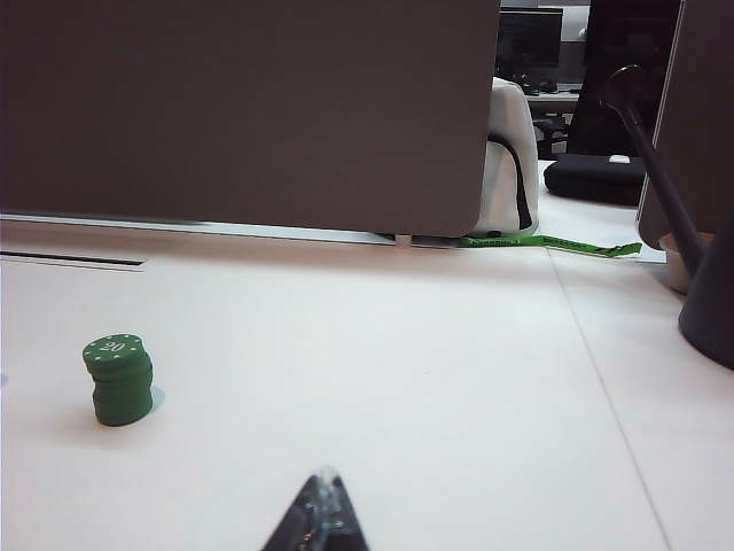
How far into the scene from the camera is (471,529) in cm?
30.2

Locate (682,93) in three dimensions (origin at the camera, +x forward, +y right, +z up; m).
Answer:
(0.620, 0.366, 0.214)

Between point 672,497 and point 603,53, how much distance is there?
3.02m

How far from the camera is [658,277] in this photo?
657 mm

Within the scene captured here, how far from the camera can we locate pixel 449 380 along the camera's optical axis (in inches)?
17.31

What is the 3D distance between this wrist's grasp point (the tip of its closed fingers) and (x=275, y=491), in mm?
256

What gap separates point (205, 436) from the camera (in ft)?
1.22

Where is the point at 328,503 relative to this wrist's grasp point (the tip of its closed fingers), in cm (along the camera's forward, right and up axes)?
(22.2, -1.8, -10.2)

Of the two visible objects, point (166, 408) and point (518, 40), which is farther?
point (518, 40)

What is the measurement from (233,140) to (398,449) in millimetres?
504

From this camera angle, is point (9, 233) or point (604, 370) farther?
point (9, 233)

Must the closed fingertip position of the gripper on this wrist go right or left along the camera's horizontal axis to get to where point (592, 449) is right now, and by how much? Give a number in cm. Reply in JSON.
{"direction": "right", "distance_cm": 16.1}

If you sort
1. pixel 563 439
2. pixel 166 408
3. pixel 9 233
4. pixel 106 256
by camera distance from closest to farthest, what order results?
pixel 563 439 → pixel 166 408 → pixel 106 256 → pixel 9 233

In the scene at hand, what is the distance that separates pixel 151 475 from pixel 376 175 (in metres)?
0.47

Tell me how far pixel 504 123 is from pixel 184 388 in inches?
21.29

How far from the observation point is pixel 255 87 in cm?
67.6

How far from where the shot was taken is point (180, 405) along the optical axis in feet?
1.33

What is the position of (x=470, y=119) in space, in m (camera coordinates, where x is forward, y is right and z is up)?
(0.655, 0.122, 0.193)

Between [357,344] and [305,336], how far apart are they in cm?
5.2

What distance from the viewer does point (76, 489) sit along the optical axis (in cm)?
32.6

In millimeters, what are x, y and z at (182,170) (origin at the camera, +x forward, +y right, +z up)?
(737, -269, 146)

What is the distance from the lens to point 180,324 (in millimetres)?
526

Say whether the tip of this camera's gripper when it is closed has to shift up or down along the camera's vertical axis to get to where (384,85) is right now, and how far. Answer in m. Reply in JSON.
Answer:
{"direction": "up", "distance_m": 0.273}

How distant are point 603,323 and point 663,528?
266 mm

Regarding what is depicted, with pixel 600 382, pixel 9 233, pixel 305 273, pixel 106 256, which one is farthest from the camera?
pixel 9 233

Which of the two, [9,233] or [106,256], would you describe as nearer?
[106,256]

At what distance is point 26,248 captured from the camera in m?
0.72
